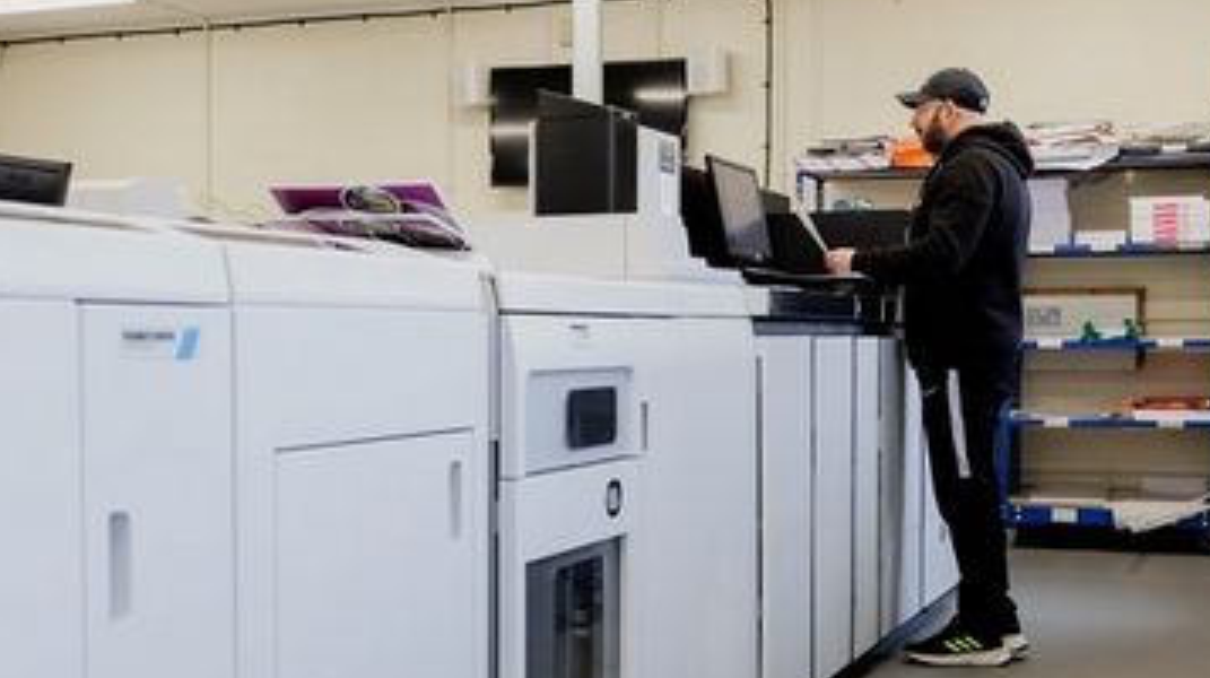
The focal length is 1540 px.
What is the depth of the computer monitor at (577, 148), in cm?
336.1
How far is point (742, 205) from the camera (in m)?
4.043
